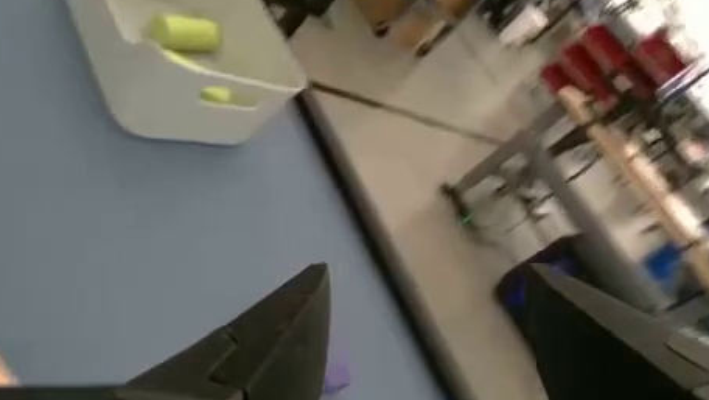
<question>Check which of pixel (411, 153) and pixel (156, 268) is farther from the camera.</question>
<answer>Pixel (411, 153).</answer>
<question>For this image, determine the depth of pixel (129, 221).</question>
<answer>About 13.0 in.</answer>
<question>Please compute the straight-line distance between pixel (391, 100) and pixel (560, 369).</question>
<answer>About 118.9 in.</answer>
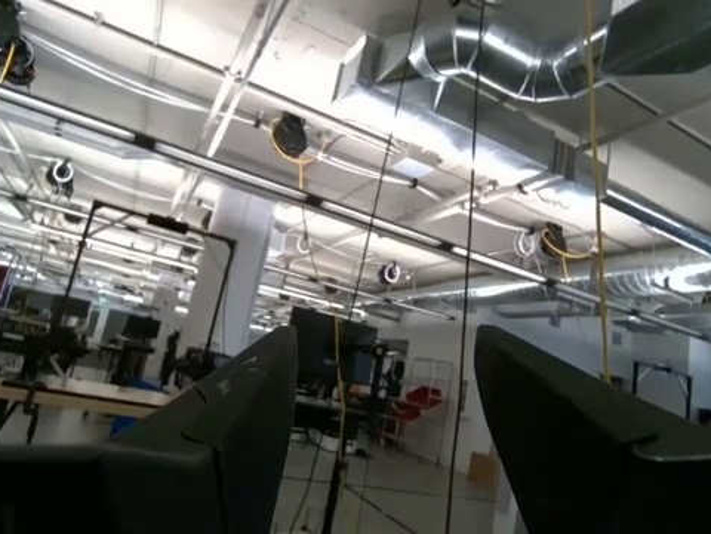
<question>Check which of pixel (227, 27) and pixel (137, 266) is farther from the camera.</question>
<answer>Pixel (137, 266).</answer>
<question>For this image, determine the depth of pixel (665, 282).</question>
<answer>About 176.5 in.</answer>
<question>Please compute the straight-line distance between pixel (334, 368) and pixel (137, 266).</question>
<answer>About 110.1 in.</answer>
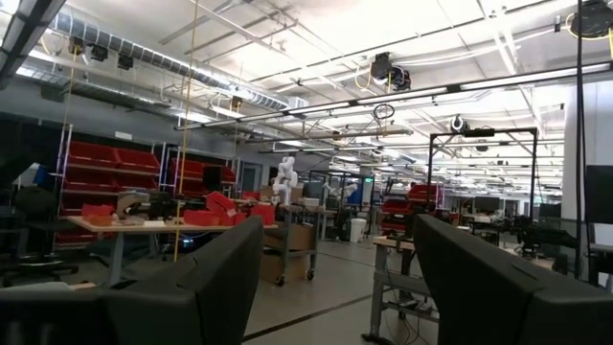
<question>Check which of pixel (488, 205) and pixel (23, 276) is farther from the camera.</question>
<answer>Pixel (488, 205).</answer>
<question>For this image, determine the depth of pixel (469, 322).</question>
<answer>About 3.0 in.</answer>
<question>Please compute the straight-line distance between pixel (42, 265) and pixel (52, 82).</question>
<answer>About 102.1 in.</answer>
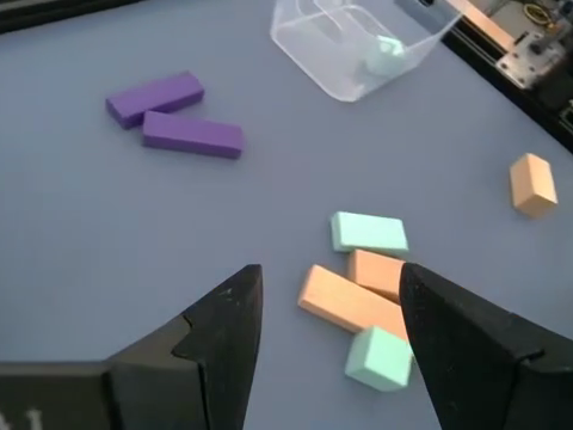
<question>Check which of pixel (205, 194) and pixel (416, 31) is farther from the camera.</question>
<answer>Pixel (416, 31).</answer>
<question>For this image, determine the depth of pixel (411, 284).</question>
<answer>About 3.7 in.</answer>
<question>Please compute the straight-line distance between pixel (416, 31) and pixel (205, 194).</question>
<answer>About 14.2 in.</answer>
